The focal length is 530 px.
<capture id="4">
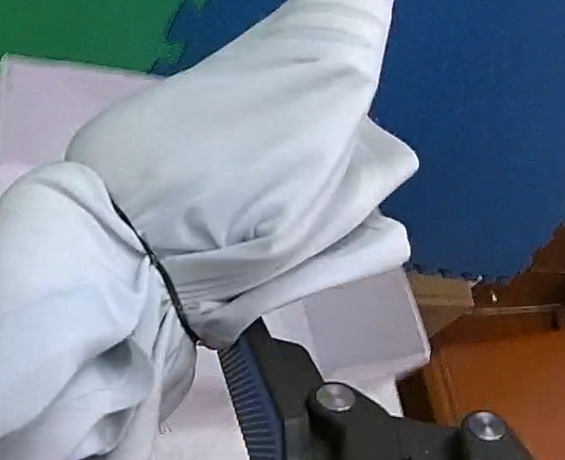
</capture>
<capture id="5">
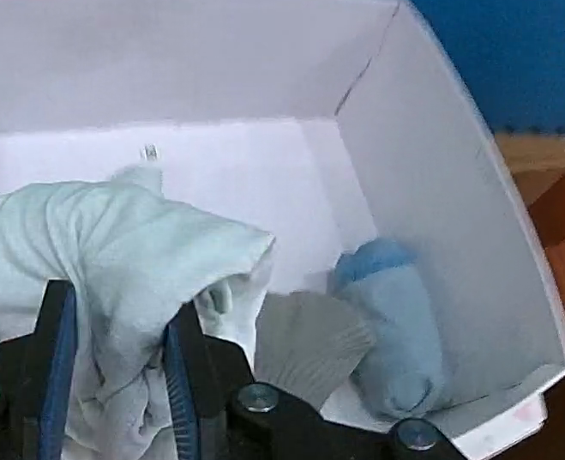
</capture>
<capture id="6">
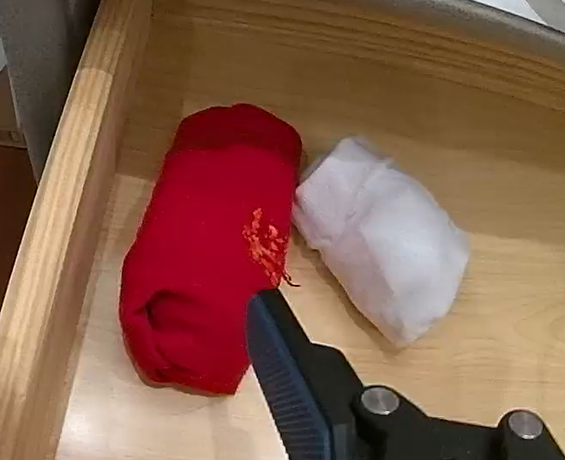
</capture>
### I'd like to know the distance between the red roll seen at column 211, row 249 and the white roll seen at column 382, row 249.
Around 7.8 centimeters

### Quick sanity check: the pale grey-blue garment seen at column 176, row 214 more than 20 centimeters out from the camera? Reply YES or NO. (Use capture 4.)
NO

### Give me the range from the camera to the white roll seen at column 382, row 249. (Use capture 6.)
Around 22.7 centimeters

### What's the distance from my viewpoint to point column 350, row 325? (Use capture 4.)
Around 40.1 centimeters

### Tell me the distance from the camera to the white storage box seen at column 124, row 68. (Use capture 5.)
Around 26.7 centimeters

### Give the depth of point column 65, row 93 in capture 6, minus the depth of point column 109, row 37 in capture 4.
-23.2 centimeters

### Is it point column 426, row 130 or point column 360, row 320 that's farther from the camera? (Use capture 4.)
Point column 426, row 130

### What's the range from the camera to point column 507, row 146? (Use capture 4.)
Around 74.8 centimeters

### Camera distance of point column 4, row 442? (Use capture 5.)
Around 6.8 centimeters

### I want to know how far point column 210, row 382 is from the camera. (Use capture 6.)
Around 20.1 centimeters

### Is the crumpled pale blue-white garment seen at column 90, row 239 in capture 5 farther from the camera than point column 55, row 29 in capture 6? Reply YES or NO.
NO

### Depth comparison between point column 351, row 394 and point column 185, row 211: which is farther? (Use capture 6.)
Point column 185, row 211

